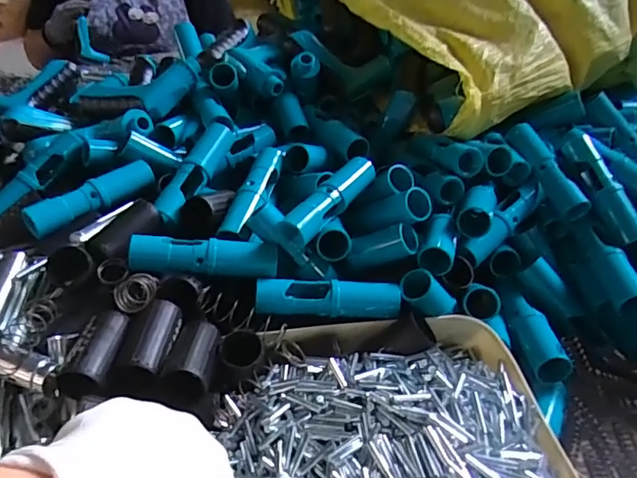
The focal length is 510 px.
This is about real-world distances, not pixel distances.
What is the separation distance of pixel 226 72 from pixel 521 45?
32.4cm

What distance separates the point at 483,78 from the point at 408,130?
0.100 m

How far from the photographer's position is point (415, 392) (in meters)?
0.359

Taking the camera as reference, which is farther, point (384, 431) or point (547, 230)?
point (547, 230)

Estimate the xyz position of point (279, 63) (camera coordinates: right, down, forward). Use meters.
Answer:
(-0.050, -0.221, 0.649)

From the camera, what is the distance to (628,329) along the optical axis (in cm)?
44.2

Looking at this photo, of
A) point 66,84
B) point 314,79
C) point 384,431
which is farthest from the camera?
point 66,84

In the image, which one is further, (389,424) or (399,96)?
(399,96)

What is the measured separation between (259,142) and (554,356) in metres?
0.361

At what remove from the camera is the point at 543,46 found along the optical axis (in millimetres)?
560

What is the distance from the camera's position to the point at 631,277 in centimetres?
43.7

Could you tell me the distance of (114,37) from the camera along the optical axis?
137.5 centimetres

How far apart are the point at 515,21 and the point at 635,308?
331 mm

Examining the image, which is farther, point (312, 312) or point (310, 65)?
point (310, 65)

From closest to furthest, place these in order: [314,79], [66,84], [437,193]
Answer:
1. [437,193]
2. [314,79]
3. [66,84]

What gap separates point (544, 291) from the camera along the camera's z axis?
1.553ft

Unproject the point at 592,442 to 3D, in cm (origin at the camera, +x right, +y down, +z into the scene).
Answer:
(21.1, 15.7, 39.8)

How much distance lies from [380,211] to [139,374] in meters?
0.244

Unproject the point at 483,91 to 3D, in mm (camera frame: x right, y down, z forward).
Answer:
(171, -153, 532)

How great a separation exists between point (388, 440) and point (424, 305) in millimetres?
123

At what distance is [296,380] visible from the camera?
1.256 ft

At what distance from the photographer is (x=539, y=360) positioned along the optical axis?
41.7 centimetres

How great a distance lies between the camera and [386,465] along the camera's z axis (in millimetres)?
321
